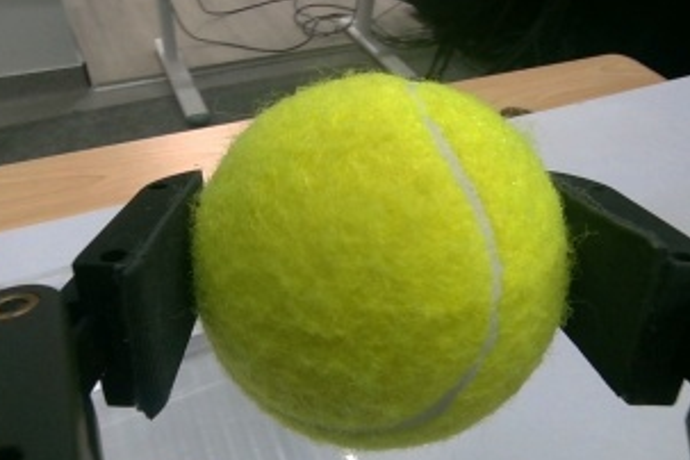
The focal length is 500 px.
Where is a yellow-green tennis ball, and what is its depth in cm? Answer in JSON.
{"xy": [381, 242], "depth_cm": 7.4}
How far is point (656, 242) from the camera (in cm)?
7.8
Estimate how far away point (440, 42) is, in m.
2.072
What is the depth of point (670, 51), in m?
1.187
